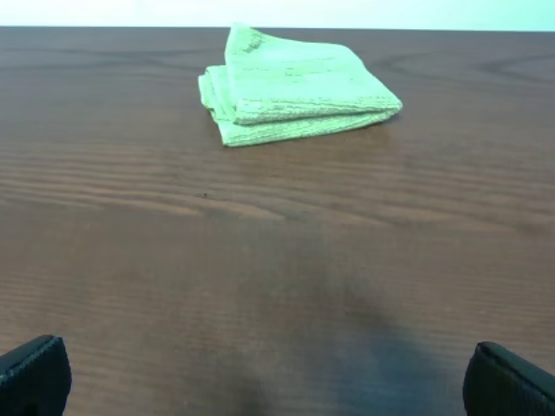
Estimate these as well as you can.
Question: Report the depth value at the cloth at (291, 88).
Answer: Depth: 377 millimeters.

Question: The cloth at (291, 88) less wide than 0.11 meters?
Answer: no

